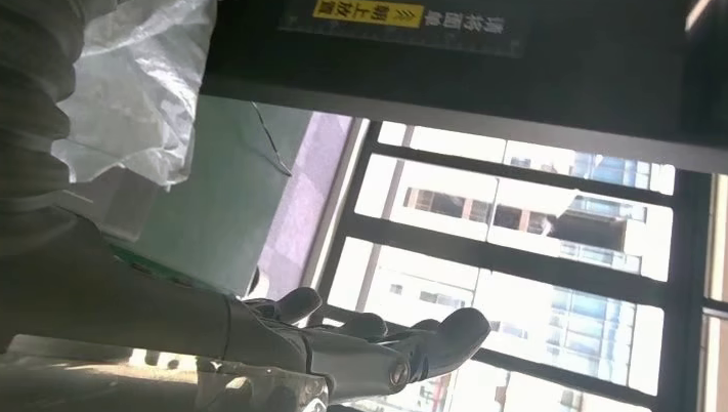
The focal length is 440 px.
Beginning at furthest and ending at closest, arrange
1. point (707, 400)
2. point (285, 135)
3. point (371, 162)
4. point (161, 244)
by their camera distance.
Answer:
1. point (371, 162)
2. point (707, 400)
3. point (285, 135)
4. point (161, 244)

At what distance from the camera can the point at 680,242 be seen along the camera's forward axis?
2.255m

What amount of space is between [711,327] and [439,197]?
1.519 m

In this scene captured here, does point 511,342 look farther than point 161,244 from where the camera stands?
Yes

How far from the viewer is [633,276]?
2269mm

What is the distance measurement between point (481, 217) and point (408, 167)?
0.576m

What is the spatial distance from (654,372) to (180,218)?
95.02 inches

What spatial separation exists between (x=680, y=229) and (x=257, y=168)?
97.11 inches

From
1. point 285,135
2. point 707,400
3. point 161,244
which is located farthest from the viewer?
point 707,400

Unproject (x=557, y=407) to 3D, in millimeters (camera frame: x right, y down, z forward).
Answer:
(963, 1001, 2151)

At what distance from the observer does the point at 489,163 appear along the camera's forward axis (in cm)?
271.0

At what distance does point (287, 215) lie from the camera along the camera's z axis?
87.87 inches

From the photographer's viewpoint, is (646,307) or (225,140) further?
(646,307)

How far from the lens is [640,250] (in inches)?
90.67

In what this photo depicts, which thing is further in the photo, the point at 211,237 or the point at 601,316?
the point at 601,316

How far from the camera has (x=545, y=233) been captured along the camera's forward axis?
97.59 inches

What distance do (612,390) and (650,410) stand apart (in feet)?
0.570

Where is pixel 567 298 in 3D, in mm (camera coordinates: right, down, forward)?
(1087, 494, 2318)

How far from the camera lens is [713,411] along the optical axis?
1.960m

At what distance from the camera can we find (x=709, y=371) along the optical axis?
202.7cm

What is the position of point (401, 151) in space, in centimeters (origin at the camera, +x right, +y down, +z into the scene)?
(25.0, -35.9, 290.1)

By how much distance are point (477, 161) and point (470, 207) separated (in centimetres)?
30.9

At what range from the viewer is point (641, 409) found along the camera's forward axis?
2.052m
